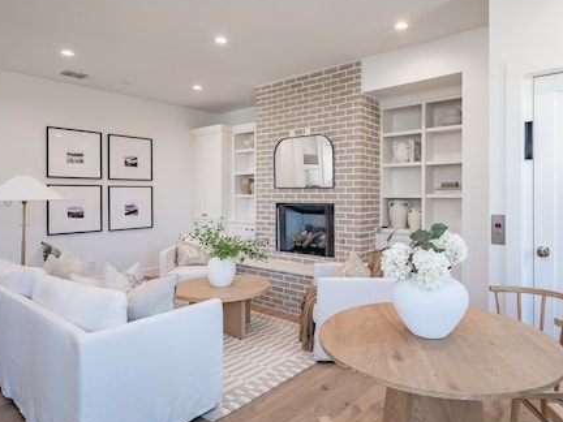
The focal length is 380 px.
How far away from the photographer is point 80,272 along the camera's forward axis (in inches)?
112

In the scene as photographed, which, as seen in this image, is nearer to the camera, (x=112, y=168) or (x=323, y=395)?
(x=323, y=395)

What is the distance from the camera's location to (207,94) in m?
5.24

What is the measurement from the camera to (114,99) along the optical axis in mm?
5207

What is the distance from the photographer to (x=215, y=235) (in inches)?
137

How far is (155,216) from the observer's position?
5.71 m

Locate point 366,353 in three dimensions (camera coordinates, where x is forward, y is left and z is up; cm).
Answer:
(128, -29, -48)

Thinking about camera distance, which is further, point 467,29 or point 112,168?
point 112,168

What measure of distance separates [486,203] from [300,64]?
2322 mm

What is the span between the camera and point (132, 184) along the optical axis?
17.9 feet

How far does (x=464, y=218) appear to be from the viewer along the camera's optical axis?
315 centimetres

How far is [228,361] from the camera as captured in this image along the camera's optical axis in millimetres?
2945

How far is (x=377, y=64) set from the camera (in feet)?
11.9

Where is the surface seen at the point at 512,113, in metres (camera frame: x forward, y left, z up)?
(2.25, -1.48, 0.62)

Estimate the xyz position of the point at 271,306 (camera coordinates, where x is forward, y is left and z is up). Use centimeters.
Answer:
(431, 9, -107)

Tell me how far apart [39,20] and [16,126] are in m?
1.84

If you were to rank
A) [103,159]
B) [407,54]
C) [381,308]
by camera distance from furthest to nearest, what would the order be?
[103,159]
[407,54]
[381,308]

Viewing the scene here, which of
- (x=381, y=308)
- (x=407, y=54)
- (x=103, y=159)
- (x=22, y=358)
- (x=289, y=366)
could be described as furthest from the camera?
(x=103, y=159)

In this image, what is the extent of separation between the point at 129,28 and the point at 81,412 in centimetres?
280

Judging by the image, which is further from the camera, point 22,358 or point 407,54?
point 407,54

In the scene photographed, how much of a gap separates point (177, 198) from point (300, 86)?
2740 millimetres

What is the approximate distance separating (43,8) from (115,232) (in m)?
3.04

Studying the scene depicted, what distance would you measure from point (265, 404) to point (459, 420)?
1342 mm
